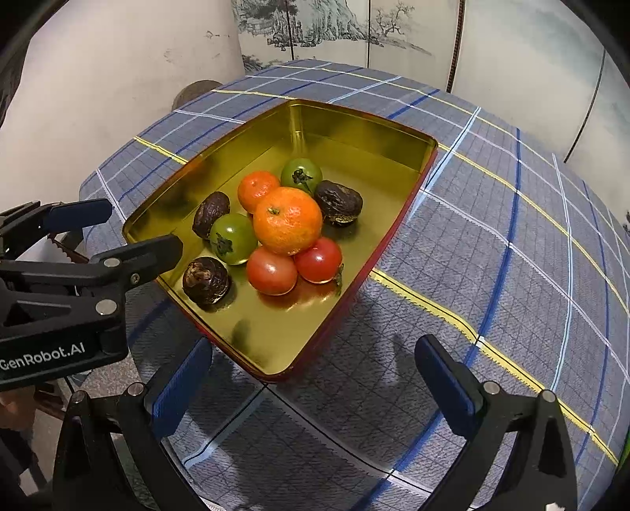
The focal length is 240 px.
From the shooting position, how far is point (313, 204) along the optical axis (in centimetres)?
13.3

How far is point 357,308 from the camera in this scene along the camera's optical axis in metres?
0.158

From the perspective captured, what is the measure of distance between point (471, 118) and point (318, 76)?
336 millimetres

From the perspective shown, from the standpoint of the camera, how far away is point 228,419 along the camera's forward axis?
0.406 feet

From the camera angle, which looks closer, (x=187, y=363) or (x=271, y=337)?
(x=187, y=363)

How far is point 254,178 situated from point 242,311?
0.106m

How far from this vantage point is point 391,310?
0.155m

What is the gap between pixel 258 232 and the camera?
0.439ft

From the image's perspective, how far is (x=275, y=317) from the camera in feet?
0.517

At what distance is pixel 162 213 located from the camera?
0.180 meters

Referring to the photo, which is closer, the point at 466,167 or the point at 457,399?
the point at 457,399

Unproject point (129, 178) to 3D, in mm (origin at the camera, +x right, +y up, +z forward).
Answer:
(-277, 134, 270)

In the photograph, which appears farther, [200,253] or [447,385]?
[200,253]

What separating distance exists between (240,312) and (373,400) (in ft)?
0.345

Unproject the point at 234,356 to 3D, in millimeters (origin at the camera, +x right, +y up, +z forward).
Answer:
(-35, -40, 98)

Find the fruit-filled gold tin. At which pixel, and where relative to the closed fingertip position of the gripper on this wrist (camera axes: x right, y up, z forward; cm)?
(275, 346), offset (-2.5, -1.4, 1.9)

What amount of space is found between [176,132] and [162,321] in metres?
0.348

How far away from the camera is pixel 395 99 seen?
0.336 meters
